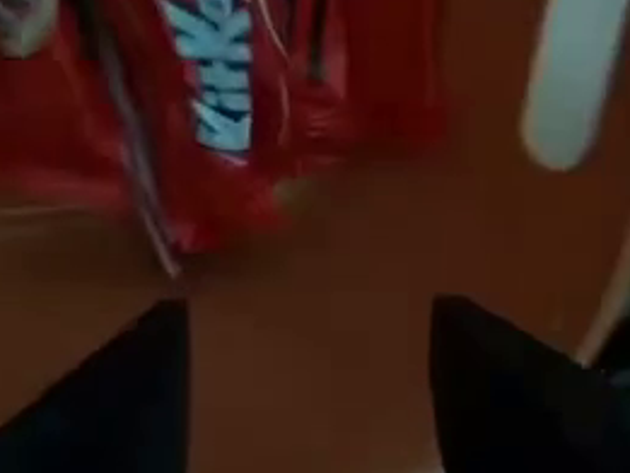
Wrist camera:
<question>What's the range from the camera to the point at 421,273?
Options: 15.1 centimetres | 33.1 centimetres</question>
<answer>15.1 centimetres</answer>
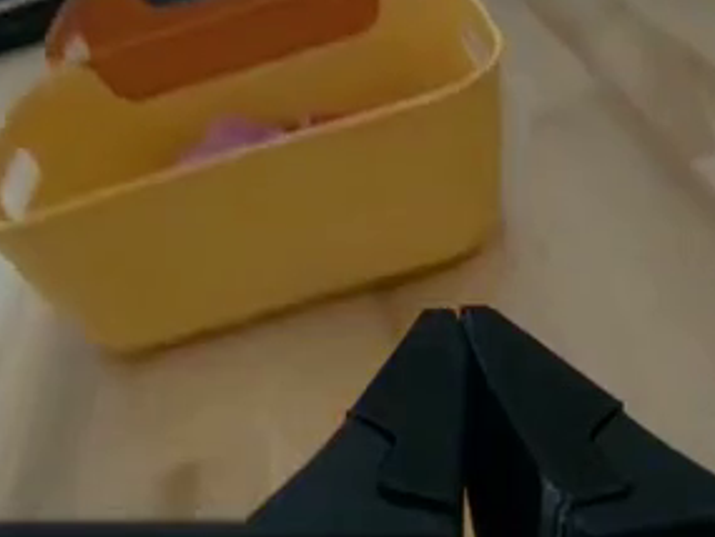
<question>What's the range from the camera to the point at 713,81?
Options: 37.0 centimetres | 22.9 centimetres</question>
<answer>37.0 centimetres</answer>
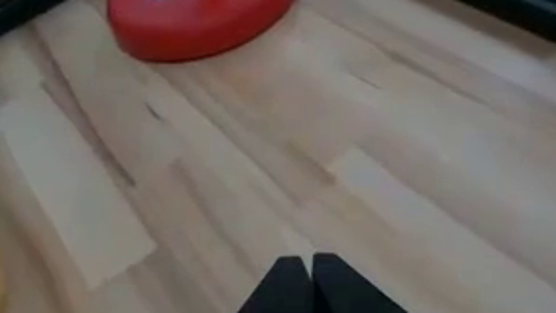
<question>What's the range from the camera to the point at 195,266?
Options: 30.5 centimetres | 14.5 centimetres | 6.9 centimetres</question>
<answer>30.5 centimetres</answer>
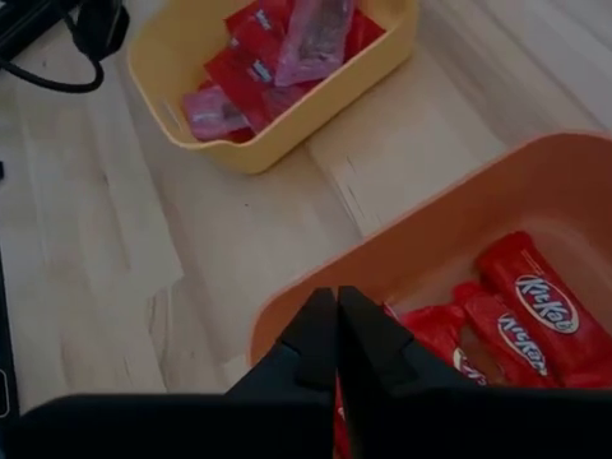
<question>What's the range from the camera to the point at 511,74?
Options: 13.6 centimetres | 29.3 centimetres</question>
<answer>29.3 centimetres</answer>
